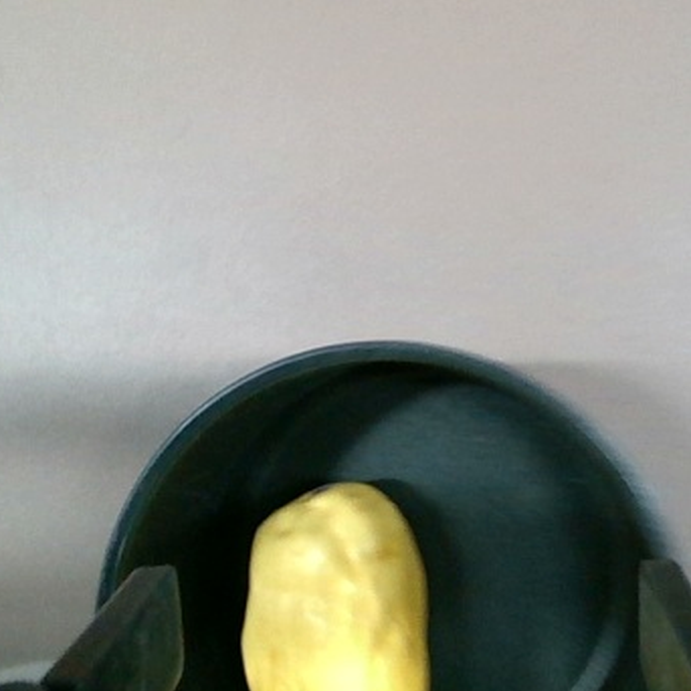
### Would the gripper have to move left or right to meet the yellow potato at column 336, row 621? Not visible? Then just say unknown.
Left.

